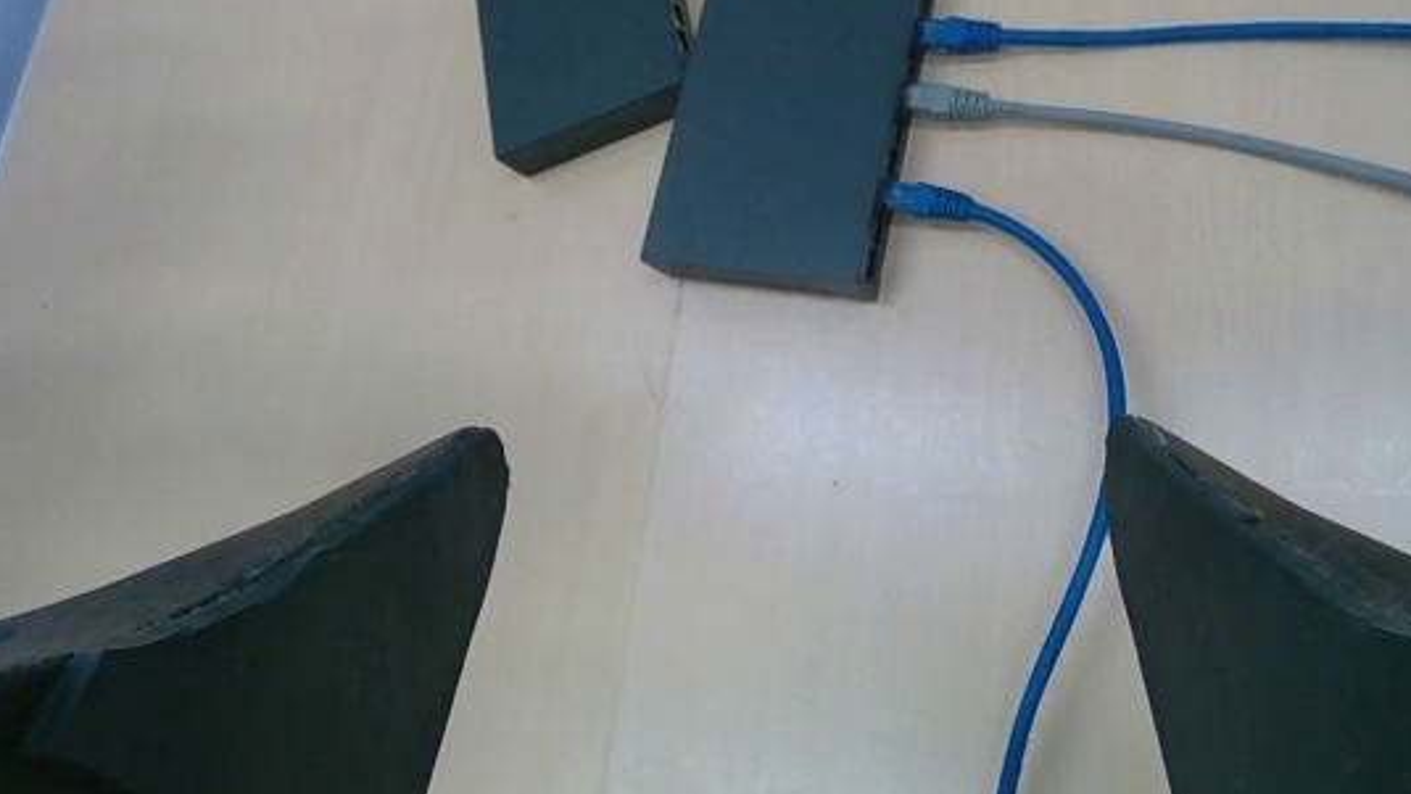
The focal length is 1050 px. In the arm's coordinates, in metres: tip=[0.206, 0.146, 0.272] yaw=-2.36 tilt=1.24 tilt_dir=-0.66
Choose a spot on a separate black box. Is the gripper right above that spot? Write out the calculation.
Separate black box: at (789, 117)
Going straight down, the gripper lands at: (1064, 584)
Offset right in the picture ~ -0.095 m
Offset up in the picture ~ 0.191 m
Picture right, in the arm's axes = (cos(yaw), sin(yaw)) = (cos(-2.36), sin(-2.36)) = (-0.710, -0.704)
Picture up, in the arm's axes = (-sin(yaw), cos(yaw)) = (0.704, -0.710)
Move = offset right * picture right + offset up * picture up = -0.095 * (-0.710, -0.704) + 0.191 * (0.704, -0.710) = (0.202, -0.069) m
Goal = tip + move = (0.206, 0.146) + (0.202, -0.069) = (0.408, 0.077) m
Distance to move = sqrt(0.202**2 + (-0.069)**2) = 0.213 m
Lined up (within 0.02 m)? 0.213 >= 0.02, so no
